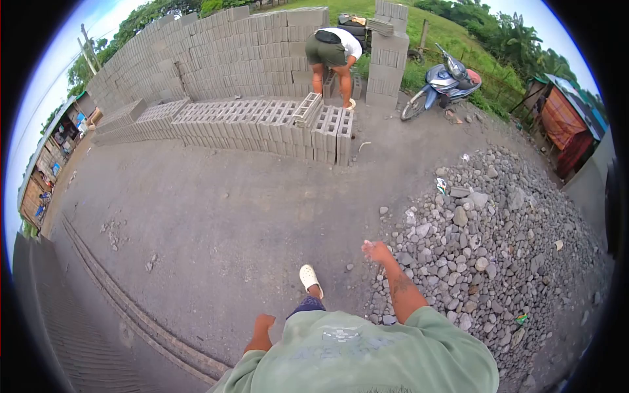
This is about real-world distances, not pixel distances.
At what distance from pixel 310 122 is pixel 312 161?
439 mm

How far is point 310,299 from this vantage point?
0.823 metres

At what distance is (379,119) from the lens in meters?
2.126

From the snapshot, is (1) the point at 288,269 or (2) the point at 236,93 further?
(2) the point at 236,93

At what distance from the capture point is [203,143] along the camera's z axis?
202.1 centimetres

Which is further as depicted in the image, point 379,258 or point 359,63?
point 359,63

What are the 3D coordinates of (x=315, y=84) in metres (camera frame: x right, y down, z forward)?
(0.027, -1.366, 1.930)

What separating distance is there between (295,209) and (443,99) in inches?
84.48

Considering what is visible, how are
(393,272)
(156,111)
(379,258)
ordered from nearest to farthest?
(393,272) < (379,258) < (156,111)

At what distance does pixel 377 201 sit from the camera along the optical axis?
1.620m

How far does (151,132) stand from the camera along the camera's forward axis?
2.196 meters

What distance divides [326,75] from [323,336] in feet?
9.496

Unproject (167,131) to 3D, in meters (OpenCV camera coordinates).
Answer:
(-2.030, -1.072, 2.112)

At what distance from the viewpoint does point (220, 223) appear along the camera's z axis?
5.364 feet

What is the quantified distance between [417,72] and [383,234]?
302.3cm

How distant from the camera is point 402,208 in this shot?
5.189 ft

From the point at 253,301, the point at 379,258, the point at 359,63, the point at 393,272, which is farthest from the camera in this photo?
the point at 359,63

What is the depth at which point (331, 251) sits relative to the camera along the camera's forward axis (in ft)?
4.753

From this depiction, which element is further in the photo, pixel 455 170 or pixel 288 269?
pixel 455 170

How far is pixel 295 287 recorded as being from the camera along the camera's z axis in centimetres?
134.9

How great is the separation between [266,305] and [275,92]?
2.583m

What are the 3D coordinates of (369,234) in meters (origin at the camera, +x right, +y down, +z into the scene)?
(0.434, 0.203, 1.507)

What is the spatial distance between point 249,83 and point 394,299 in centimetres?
300.4
